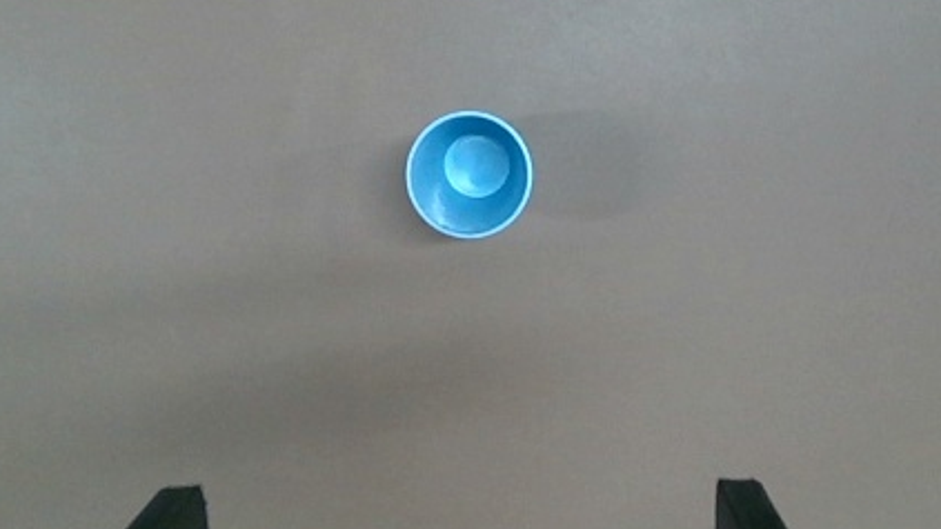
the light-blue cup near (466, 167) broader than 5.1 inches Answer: no
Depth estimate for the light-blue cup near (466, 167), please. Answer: approximately 62.8 centimetres
